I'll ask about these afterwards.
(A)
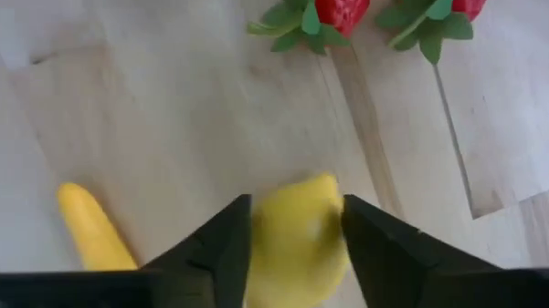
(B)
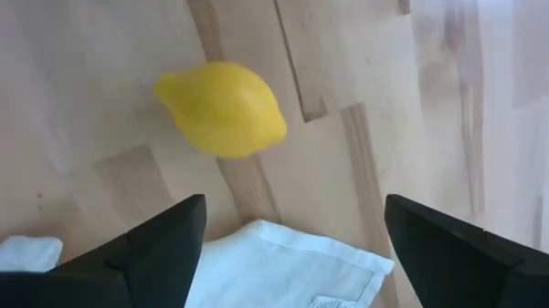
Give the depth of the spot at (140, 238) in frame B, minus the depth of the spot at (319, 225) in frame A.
-1.4 inches.

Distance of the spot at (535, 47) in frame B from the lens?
9.0 inches.

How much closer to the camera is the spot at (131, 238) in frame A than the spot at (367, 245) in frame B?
3.3 inches.

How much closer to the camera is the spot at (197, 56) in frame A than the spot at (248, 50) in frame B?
1.3 inches.

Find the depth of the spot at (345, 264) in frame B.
8.4 inches.

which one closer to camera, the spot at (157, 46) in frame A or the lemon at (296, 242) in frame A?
The lemon at (296, 242) in frame A.

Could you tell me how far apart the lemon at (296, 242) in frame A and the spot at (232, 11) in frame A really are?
3.9 inches.

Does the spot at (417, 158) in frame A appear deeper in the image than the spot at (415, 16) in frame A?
Yes.

